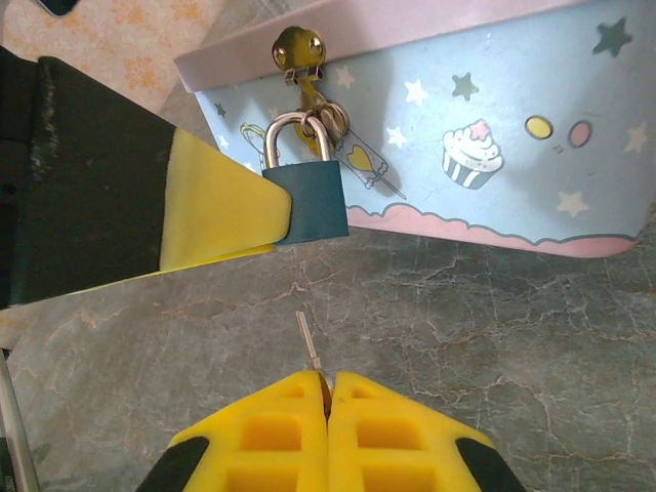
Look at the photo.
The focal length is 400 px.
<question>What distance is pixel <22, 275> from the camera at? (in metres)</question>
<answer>0.088 metres</answer>
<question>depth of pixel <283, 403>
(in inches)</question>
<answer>3.0 inches</answer>
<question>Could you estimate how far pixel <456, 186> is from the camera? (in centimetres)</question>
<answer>12.2 centimetres</answer>
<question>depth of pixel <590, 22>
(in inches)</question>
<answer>3.2 inches</answer>
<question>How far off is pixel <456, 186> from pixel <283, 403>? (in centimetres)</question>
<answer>8.1 centimetres</answer>
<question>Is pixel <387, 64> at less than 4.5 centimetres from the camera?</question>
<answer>No</answer>
